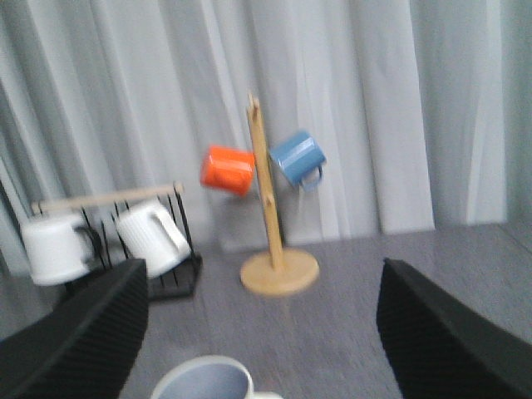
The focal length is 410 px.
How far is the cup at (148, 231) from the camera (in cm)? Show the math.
Physical size ≈ 11.6 cm
Endpoints: (132, 206), (172, 267)
Size in pixels = √((172 − 132)² + (267 − 206)²) = 73 px
Distance = focal length × physical size ÷ size in pixels = 410 × 11.6 ÷ 73 = 65.2 cm
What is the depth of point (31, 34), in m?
0.718
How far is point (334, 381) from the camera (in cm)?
45.5
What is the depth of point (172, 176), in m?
0.804
